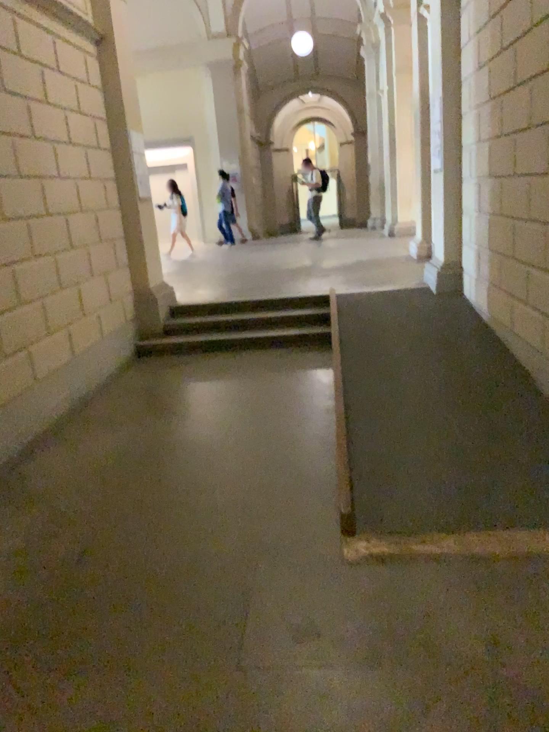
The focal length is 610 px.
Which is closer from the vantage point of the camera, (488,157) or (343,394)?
(343,394)

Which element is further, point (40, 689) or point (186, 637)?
point (186, 637)

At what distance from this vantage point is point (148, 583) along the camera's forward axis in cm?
250

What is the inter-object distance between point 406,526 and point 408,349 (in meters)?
2.27

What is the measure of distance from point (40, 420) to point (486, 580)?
3100mm

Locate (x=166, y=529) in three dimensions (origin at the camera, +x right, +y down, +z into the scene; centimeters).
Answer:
(-51, 82, 292)

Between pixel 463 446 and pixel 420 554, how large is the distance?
3.16ft

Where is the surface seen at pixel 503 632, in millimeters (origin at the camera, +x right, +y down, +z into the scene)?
(778, 927, 2066)

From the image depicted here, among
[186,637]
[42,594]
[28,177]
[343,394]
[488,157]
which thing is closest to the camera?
[186,637]

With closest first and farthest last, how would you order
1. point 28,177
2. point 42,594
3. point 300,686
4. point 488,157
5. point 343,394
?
point 300,686 → point 42,594 → point 343,394 → point 28,177 → point 488,157

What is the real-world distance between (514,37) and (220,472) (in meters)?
3.31

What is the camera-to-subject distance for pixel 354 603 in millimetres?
2271

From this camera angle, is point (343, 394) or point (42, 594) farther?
point (343, 394)

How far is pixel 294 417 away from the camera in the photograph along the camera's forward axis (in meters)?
4.22

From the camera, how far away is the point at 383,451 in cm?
333

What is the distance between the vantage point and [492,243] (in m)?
4.73

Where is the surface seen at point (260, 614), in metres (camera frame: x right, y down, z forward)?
(-0.05, 0.95, 2.26)

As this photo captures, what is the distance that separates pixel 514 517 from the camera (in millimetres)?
2697

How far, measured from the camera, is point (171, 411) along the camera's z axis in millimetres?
4551

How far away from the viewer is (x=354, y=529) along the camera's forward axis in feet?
8.91

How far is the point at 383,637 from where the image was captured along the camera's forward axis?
2.09 meters

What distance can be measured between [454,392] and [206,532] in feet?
6.36

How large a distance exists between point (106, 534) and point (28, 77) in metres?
3.36
